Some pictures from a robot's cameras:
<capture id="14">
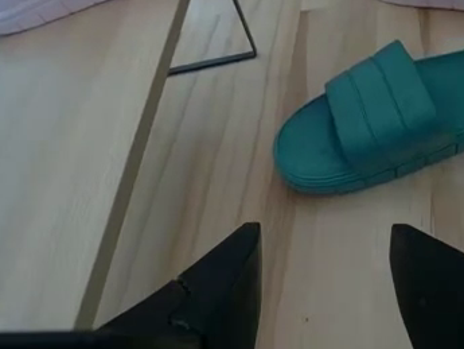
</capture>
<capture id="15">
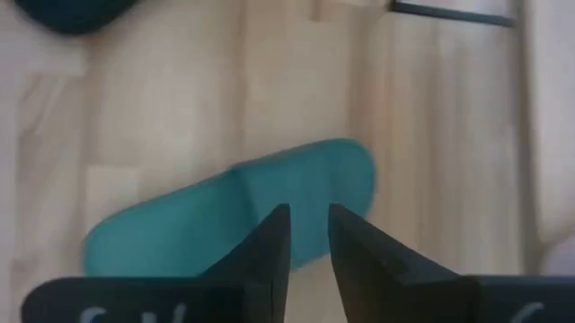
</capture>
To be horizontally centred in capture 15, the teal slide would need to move right.
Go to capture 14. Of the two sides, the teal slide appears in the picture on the right.
